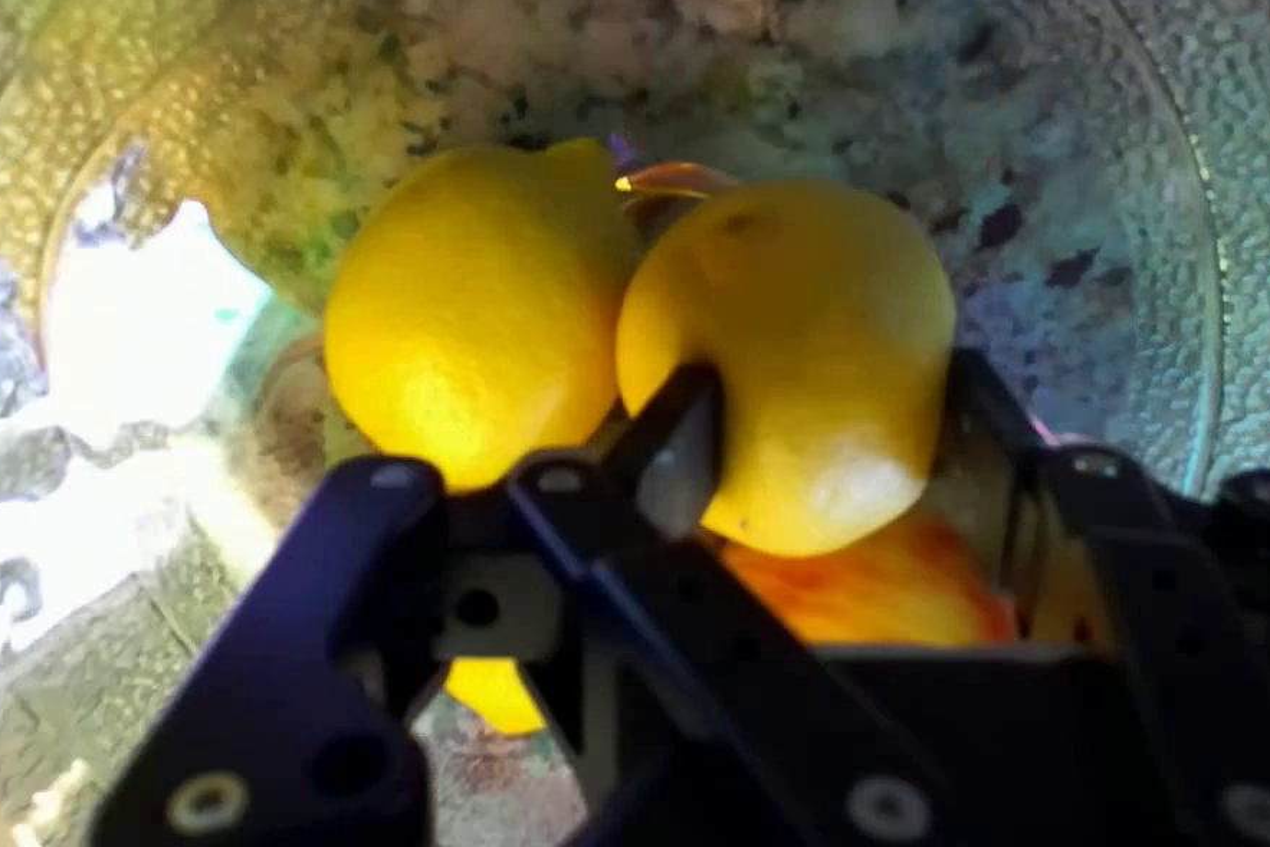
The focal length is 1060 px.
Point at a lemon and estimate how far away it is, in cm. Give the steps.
Position in the image: (791, 284)
Edge pixels: (617, 340), (942, 390)
Span in pixels = √((942 − 617)² + (390 − 340)²) = 329 px
Actual span ≈ 5.0 cm
Distance = focal length × actual span ÷ span in pixels = 1060 × 5.0 ÷ 329 = 16.1 cm
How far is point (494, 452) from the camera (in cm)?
17.1
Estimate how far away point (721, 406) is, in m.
0.153
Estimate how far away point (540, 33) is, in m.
0.216
